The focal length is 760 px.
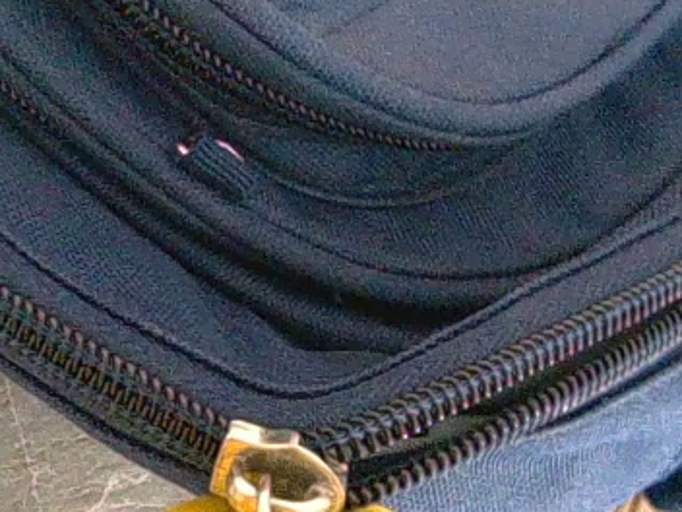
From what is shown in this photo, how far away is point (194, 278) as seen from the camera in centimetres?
11.9

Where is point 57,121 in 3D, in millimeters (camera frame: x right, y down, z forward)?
(-42, -20, 110)

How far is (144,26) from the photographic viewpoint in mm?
113

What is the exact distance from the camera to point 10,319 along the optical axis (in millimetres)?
99

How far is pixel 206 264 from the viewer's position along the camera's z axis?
120 mm

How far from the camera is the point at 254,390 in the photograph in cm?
9.7

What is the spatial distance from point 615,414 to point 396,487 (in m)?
0.045

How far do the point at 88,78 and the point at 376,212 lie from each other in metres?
0.056

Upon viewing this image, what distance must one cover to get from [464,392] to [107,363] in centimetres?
4.6

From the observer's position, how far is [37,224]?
104 mm

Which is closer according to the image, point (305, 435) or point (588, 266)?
point (305, 435)

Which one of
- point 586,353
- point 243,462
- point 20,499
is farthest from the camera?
point 20,499

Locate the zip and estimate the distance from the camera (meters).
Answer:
(617, 342), 0.110 meters

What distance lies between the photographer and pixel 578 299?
4.38 inches

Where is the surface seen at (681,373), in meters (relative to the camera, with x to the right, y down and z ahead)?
(0.051, 0.018, 0.121)

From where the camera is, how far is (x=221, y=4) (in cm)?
10.9
